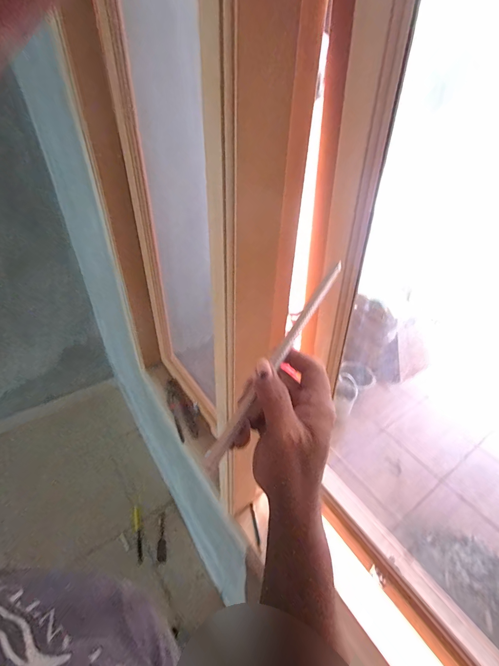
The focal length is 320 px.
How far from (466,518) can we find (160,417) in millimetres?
1721

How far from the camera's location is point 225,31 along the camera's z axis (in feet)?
0.767

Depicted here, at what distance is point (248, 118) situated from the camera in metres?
0.286

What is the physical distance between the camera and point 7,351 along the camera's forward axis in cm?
172.6

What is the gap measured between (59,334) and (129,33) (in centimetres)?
161.1

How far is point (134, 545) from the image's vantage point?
142.5cm

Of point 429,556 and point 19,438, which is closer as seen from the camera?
point 429,556

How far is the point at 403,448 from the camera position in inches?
77.39

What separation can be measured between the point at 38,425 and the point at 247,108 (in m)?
2.155

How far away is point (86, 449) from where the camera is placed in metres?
1.848

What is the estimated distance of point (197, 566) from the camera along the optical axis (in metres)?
1.289

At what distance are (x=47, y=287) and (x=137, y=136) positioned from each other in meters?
1.267

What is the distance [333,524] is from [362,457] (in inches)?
52.53

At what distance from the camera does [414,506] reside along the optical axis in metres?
1.678

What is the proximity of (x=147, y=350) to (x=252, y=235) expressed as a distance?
805 millimetres

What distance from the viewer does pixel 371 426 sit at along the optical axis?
1.991 m

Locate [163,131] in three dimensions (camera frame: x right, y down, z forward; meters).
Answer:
(-0.177, -0.412, 0.646)

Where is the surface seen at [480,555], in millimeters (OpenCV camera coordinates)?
(1046, 1004, 1430)

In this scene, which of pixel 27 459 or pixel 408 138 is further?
pixel 408 138

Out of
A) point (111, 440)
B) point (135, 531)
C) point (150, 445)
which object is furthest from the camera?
point (111, 440)

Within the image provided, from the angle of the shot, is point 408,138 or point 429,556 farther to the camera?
point 408,138

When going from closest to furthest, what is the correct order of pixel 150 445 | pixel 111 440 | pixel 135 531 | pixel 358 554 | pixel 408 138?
pixel 358 554 < pixel 135 531 < pixel 150 445 < pixel 111 440 < pixel 408 138

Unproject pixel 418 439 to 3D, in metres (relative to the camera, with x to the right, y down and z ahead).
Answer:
(1.072, 0.676, 2.007)
